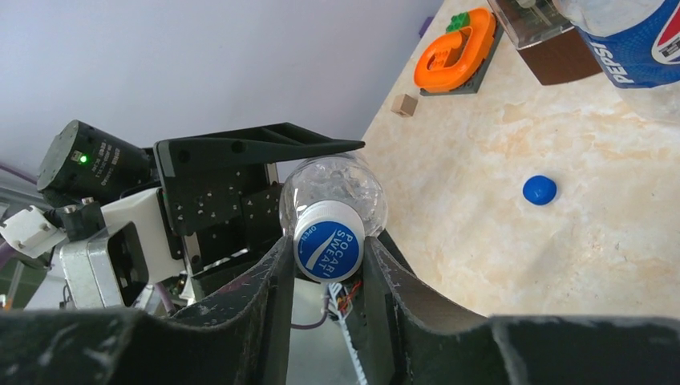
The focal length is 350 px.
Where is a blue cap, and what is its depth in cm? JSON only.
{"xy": [539, 190], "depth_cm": 35.2}
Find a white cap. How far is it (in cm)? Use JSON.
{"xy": [329, 236], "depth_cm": 13.7}
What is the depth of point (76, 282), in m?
0.172
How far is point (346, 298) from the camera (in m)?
0.585
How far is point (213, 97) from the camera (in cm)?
68.9
